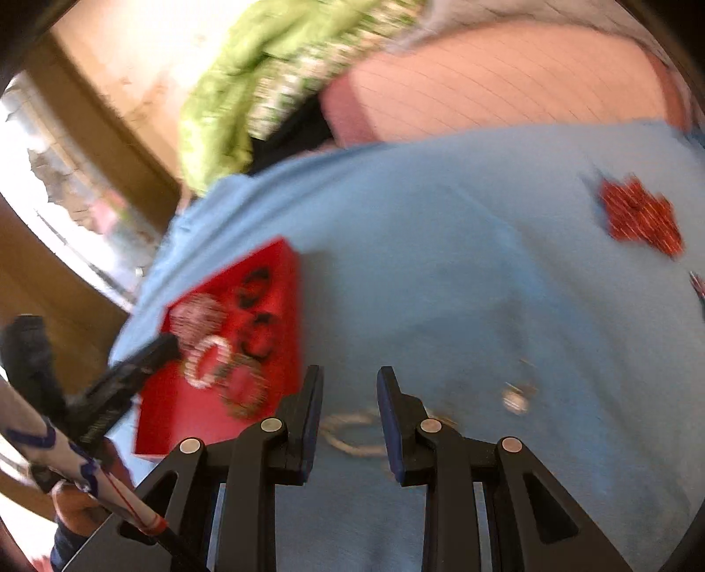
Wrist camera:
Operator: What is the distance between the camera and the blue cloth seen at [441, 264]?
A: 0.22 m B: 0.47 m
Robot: A: 0.22 m
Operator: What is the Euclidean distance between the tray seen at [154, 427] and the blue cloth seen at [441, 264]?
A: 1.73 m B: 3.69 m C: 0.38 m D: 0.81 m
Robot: C: 0.38 m
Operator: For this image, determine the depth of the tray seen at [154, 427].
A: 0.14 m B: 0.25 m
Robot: B: 0.25 m
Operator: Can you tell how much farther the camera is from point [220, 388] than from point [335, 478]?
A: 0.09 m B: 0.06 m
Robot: A: 0.09 m
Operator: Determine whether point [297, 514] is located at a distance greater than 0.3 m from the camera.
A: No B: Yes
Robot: A: No
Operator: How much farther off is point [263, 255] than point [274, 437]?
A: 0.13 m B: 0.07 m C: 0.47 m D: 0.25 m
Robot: D: 0.25 m
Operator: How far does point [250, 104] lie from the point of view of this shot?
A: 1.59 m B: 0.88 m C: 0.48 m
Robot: C: 0.48 m
